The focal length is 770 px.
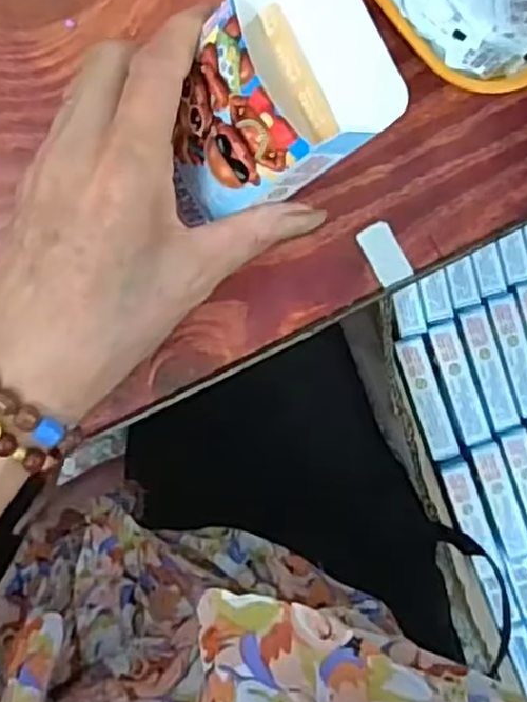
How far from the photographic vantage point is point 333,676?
280 mm

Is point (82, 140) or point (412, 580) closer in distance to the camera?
point (82, 140)

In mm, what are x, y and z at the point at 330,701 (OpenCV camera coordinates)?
(22, 113, 269)

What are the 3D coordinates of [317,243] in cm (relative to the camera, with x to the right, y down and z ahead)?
(2.7, -5.4, 37.7)

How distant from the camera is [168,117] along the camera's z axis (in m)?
0.257

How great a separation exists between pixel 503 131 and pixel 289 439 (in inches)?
10.14

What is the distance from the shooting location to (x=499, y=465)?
1.890 ft

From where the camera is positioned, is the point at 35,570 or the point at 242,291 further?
the point at 35,570

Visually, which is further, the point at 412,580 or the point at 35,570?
the point at 412,580

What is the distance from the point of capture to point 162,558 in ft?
1.408

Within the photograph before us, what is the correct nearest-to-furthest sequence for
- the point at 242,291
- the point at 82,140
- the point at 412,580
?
1. the point at 82,140
2. the point at 242,291
3. the point at 412,580

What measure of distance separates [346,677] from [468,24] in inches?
10.38

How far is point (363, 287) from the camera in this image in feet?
1.251

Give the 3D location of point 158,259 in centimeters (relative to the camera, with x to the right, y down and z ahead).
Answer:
(-3.6, -3.2, 26.4)

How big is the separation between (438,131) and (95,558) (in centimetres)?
29.0

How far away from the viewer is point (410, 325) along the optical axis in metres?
0.557

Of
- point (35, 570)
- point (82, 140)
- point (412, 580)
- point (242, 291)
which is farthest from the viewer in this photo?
point (412, 580)

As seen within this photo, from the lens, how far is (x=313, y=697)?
0.271m

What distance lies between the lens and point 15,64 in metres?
0.355

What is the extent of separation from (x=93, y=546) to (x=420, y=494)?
0.212m

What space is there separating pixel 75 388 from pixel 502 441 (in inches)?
15.45

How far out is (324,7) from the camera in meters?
0.250

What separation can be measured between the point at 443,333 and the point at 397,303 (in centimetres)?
4.0
